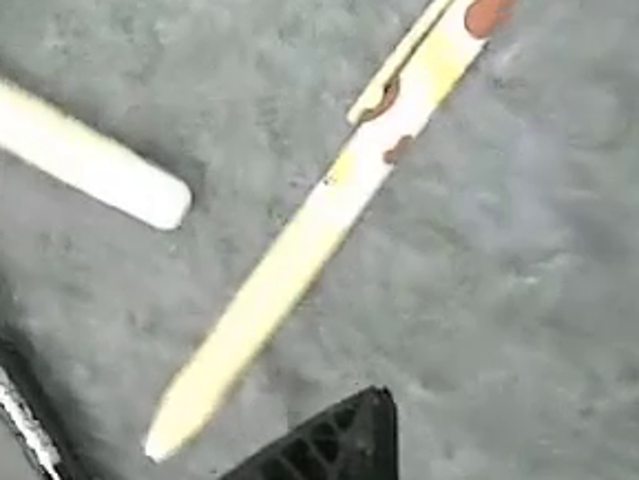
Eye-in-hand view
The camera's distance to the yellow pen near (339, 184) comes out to 0.219 m.
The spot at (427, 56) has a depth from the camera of 0.214 m.
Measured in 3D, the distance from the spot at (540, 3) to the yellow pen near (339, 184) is 0.060 m.
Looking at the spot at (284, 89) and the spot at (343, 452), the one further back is the spot at (284, 89).
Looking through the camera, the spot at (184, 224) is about 0.233 m away.
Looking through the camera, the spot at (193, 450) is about 0.236 m away.
